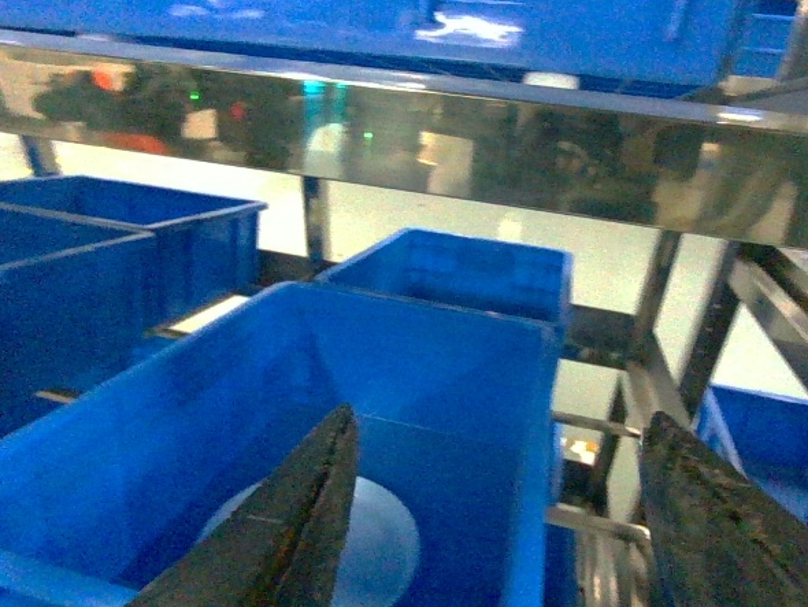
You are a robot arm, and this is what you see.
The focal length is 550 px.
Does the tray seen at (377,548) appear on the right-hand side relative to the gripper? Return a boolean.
false
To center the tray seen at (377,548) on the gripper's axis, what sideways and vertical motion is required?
left 3.0 inches / down 14.5 inches
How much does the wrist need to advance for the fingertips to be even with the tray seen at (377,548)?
around 9.3 inches
